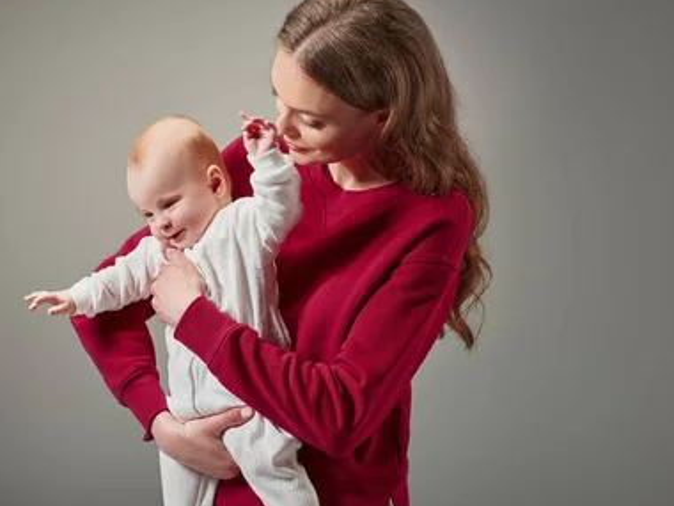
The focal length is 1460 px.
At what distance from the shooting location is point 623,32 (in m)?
5.25

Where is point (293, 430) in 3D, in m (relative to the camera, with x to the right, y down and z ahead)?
(-0.07, 0.29, 2.35)

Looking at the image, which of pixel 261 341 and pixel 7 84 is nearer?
pixel 261 341

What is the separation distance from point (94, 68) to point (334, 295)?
307cm

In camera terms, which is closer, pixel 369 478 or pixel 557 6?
pixel 369 478

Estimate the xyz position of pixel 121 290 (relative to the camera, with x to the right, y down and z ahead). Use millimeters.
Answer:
(-403, 69, 2719)

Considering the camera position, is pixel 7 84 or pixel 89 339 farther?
pixel 7 84

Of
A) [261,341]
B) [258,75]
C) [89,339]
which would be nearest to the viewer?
[261,341]

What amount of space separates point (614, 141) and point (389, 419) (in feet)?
9.52

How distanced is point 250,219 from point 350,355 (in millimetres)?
293

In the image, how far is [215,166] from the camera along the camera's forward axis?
2582 mm

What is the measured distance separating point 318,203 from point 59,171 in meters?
2.86

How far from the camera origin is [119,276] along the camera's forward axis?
271cm

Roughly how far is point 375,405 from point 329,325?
18cm

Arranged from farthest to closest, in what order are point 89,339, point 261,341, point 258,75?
point 258,75 > point 89,339 > point 261,341

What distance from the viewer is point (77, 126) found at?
17.4 ft

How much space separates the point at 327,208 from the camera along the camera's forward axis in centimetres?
260

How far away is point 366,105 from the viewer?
2.44 metres

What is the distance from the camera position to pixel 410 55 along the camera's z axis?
2.48 m

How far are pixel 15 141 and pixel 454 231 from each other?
3.26m

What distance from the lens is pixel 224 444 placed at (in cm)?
250

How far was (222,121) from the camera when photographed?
16.6 ft

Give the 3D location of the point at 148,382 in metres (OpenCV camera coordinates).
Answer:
(-0.36, 0.25, 2.78)
